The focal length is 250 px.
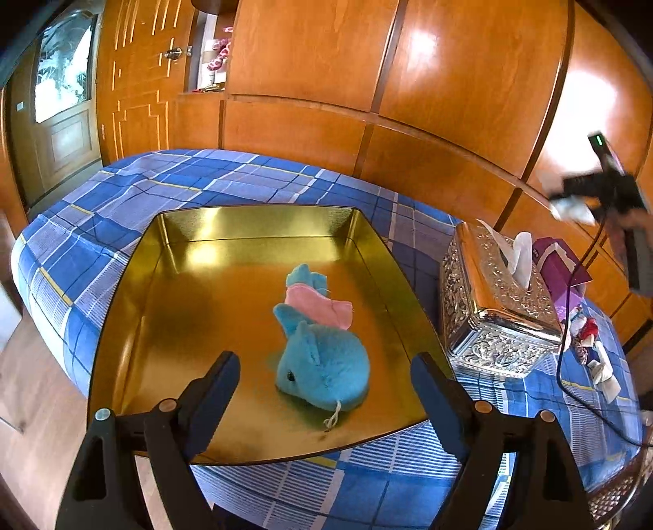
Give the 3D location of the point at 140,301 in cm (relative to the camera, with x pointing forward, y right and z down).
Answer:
(21.1, -19.3, 1.8)

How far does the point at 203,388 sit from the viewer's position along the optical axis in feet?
0.257

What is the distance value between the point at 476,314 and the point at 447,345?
5.4cm

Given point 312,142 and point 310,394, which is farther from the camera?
point 312,142

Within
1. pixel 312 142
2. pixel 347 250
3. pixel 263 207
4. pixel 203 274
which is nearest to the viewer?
pixel 203 274

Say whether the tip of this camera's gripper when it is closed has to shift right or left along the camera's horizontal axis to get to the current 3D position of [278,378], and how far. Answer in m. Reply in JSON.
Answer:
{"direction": "left", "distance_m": 0.036}

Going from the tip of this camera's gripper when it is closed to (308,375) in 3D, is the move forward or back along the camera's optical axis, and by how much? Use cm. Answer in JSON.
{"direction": "forward", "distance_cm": 2.2}

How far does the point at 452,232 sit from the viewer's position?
45.2 centimetres

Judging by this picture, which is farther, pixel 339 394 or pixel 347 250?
pixel 347 250

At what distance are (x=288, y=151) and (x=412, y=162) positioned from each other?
29.7 cm

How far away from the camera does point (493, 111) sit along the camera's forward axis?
1.118ft

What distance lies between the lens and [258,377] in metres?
0.199

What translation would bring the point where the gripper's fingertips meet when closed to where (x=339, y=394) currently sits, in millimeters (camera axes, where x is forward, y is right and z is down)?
(19, 10, 36)

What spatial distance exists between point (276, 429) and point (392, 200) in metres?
0.459

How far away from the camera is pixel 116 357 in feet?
0.505

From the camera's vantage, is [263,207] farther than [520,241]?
Yes

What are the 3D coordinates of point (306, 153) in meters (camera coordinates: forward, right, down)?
(0.544, -0.044, -0.314)

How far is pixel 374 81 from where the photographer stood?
1.274 ft

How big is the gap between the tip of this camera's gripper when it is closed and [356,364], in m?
0.038

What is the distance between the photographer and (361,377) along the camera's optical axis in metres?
0.156

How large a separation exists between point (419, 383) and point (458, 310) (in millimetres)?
147

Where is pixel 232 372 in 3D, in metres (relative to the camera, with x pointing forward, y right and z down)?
(0.099, -0.040, 0.038)

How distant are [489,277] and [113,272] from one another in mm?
423

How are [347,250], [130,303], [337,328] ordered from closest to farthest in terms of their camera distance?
[337,328]
[130,303]
[347,250]

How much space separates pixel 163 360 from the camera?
7.41 inches

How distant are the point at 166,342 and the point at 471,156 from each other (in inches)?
24.61

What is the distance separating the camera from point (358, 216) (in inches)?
12.78
